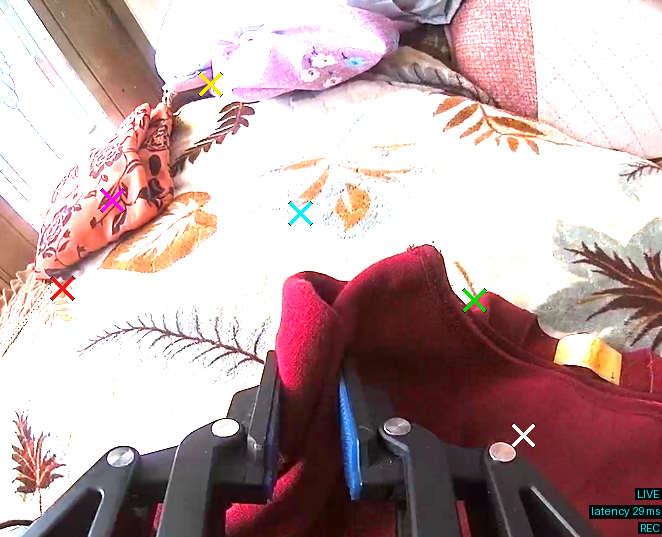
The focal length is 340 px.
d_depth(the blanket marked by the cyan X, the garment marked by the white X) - 16.8 cm.
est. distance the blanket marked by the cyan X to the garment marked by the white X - 23.0 cm.
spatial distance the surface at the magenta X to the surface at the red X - 13.8 cm.
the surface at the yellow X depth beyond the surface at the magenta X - 11.4 cm.
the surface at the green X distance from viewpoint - 17.7 cm.
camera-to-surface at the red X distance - 34.0 cm.
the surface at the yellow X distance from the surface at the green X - 48.3 cm.
